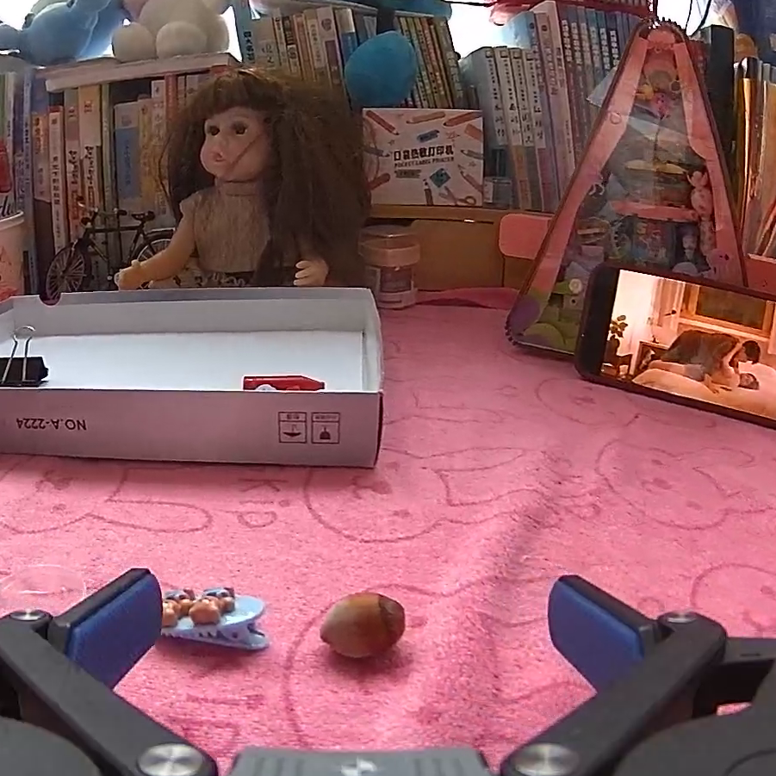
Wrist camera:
Suppose the image is cut down the middle and the two halves trade places. Would the blue hair clip located at (225, 624) then sit in the left-hand half?
A. yes B. no
Answer: B
Sweeping your eyes right to left across the picture, which one do you see second, the box lid located at (111, 426) or the brown nut located at (363, 626)?
A. the brown nut B. the box lid
Answer: B
To retreat from the box lid located at (111, 426), should a gripper at the image's centre head right or left in the picture?
A. left B. right
Answer: B
If the aim is to nudge the blue hair clip located at (225, 624) so it ends up nearer the brown nut located at (363, 626), should the gripper contact the blue hair clip located at (225, 624) on its left or right side from the camera's perspective?
A. right B. left
Answer: B
